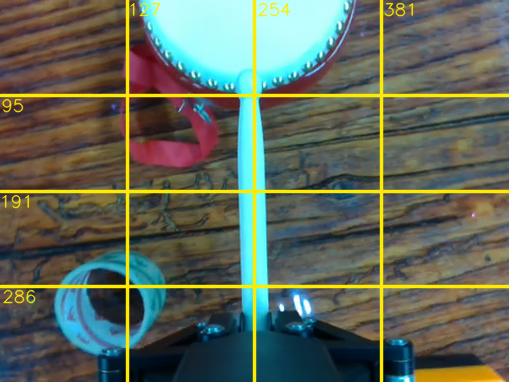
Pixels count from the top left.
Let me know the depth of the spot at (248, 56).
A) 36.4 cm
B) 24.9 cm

A

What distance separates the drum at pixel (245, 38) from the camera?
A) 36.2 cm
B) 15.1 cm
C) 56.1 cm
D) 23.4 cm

A

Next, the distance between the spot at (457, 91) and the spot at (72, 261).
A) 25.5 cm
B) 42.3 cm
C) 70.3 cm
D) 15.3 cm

B

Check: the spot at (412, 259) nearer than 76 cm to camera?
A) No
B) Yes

B

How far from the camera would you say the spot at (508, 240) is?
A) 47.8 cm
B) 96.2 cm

A

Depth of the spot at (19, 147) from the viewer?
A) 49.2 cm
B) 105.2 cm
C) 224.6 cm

A

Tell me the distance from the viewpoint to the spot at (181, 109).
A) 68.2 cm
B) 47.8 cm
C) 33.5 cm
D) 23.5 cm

B

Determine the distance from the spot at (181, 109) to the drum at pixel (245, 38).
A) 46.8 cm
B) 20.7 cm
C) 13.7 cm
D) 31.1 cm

C

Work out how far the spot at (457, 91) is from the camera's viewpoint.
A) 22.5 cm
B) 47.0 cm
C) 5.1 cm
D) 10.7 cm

B

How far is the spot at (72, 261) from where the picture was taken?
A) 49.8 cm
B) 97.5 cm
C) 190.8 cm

A

